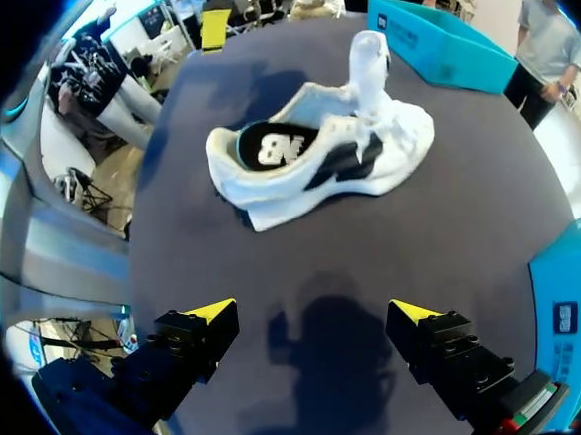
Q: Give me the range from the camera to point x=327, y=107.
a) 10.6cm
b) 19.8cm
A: b) 19.8cm
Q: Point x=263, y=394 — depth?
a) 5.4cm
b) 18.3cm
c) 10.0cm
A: b) 18.3cm
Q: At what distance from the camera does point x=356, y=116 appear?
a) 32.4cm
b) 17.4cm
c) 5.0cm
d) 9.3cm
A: b) 17.4cm
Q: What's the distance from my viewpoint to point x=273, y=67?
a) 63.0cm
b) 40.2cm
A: b) 40.2cm
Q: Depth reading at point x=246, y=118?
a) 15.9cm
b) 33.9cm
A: b) 33.9cm
